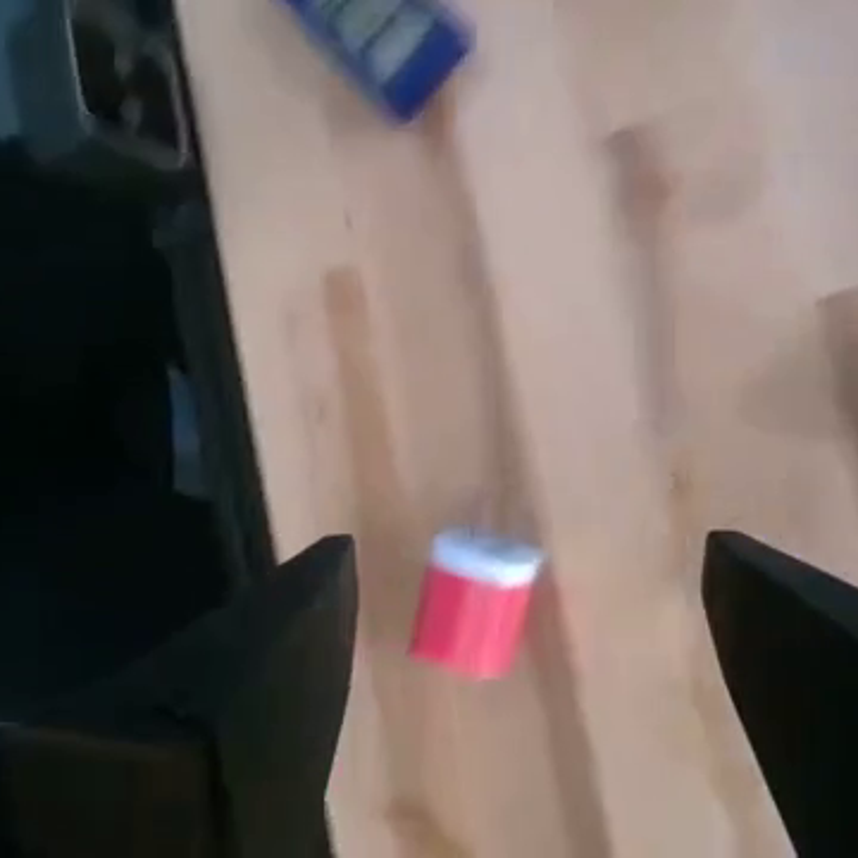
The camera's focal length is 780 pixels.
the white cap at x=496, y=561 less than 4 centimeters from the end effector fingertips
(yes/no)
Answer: no
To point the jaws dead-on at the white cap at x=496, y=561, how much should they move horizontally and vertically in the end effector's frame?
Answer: 0.4 centimeters to the left; 5.3 centimeters down
